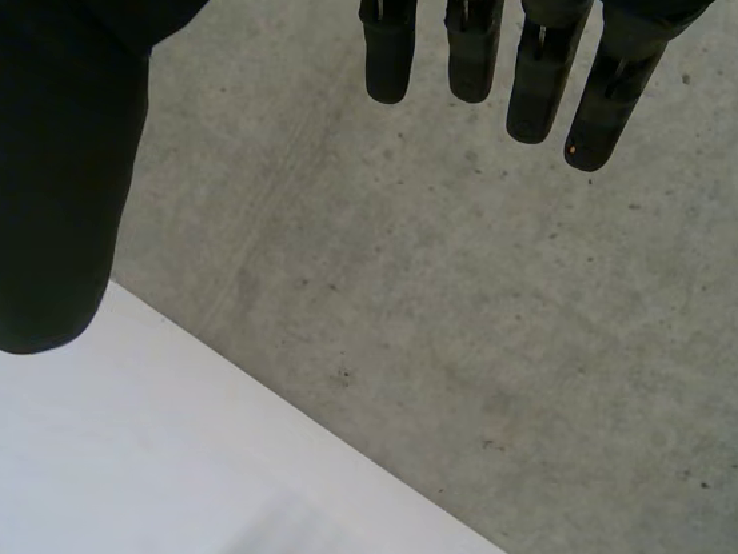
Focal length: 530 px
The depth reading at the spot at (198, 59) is 72.9 cm.
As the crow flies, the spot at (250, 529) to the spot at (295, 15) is 61.6 cm.
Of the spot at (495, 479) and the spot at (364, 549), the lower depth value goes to the spot at (364, 549).
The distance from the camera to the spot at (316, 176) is 69.9 cm.
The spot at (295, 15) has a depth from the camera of 69.7 cm.
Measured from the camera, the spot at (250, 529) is 44.1 cm away.
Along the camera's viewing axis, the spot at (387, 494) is 63.1 cm out.
